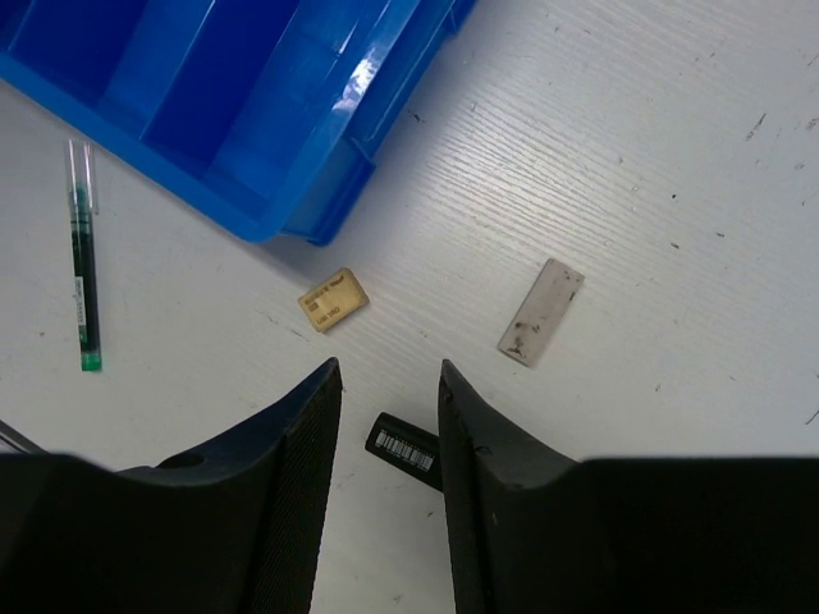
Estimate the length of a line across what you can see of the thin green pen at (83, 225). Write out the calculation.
Physical size ≈ 14.2 cm
Edge pixels: (78, 140), (94, 370)
Apparent size = √((94 - 78)² + (370 - 140)²) = 231 px
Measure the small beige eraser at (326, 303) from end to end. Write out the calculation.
Physical size ≈ 3.4 cm
Edge pixels: (307, 316), (359, 283)
Apparent size = √((359 - 307)² + (316 - 283)²) = 62 px
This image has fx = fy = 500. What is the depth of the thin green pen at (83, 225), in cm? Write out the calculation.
Depth = focal length · physical size / apparent size = 500 · 14.2 / 231 = 30.7 cm
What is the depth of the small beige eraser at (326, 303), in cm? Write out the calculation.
Depth = focal length · physical size / apparent size = 500 · 3.4 / 62 = 27.4 cm
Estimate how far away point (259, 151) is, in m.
0.285
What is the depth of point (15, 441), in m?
0.327
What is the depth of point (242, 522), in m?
0.063
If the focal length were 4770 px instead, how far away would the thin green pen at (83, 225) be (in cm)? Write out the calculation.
Depth = focal length · physical size / apparent size = 4770 · 14.2 / 231 = 293.2 cm
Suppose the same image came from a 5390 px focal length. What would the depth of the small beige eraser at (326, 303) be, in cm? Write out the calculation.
Depth = focal length · physical size / apparent size = 5390 · 3.4 / 62 = 295.6 cm
